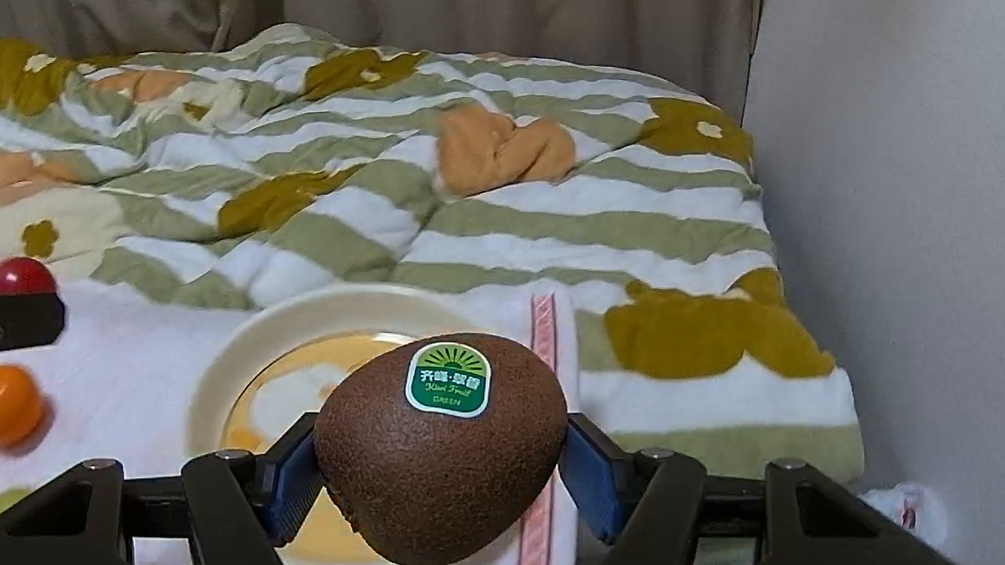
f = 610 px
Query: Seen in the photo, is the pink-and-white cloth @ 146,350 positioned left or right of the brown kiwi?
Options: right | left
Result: left
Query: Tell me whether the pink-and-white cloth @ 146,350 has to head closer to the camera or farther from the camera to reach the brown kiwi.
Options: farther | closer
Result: closer
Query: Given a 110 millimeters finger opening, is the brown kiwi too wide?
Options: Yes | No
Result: No
